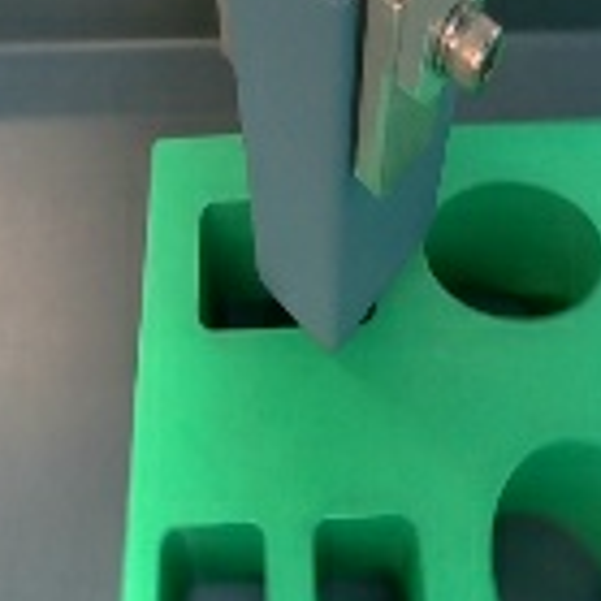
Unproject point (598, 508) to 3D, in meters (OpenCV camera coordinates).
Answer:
(0.089, 0.046, 0.206)

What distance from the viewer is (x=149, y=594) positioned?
17.1 cm

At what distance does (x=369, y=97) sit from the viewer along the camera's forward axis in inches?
4.73

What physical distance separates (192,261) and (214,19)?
5.10 inches

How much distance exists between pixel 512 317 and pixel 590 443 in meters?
0.069

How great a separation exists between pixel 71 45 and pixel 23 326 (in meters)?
0.110

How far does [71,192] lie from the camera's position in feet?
0.900

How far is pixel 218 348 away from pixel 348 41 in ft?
0.324

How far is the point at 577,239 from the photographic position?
222 mm

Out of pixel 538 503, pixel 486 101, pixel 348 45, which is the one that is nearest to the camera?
pixel 348 45

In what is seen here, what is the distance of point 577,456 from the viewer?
0.192 metres

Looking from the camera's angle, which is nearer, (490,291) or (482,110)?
(490,291)

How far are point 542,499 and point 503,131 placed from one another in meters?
0.090

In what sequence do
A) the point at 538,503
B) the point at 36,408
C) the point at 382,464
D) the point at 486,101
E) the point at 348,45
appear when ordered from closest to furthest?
the point at 348,45 → the point at 382,464 → the point at 538,503 → the point at 36,408 → the point at 486,101

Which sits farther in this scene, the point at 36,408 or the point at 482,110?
the point at 482,110

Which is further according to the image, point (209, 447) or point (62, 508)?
point (62, 508)

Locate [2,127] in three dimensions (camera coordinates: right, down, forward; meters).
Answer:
(-0.130, -0.057, 0.286)

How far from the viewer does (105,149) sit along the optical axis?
28.3 cm

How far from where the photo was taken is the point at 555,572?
22.1 centimetres

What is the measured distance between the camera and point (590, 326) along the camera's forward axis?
0.200m

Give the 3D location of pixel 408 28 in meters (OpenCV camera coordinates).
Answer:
(0.018, -0.034, 0.108)

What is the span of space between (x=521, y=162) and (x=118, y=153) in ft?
0.532

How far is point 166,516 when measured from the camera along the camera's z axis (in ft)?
0.583
